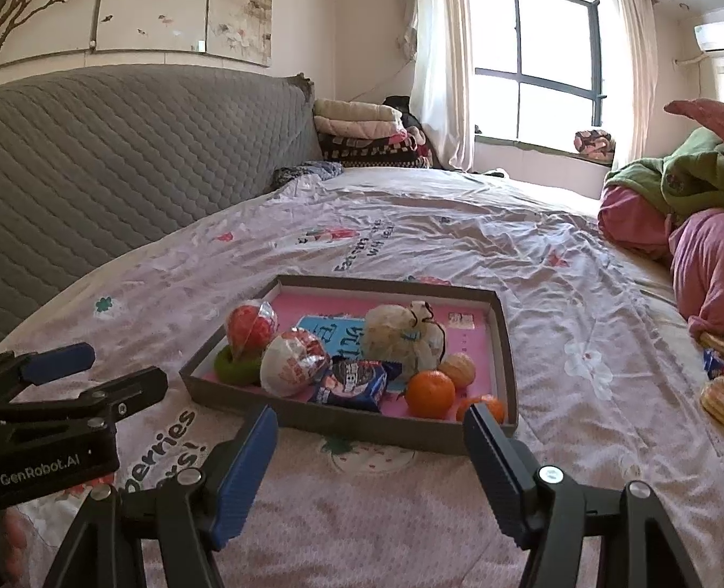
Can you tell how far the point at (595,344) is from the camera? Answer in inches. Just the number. 13.4
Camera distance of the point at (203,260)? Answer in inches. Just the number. 23.3
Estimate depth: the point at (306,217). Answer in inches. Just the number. 31.2
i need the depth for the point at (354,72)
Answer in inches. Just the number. 95.4
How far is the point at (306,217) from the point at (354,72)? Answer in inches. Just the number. 94.5
